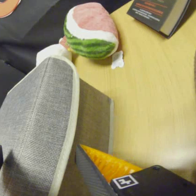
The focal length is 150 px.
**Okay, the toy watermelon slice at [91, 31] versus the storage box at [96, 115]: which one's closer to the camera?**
The storage box

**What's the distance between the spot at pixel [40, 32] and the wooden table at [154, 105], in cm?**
71.6 centimeters

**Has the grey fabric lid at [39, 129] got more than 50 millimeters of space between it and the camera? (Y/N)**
Y

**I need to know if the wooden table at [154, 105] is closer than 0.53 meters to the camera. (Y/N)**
Y

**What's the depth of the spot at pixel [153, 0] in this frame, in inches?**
11.4 inches

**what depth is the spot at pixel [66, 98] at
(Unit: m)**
0.172 meters

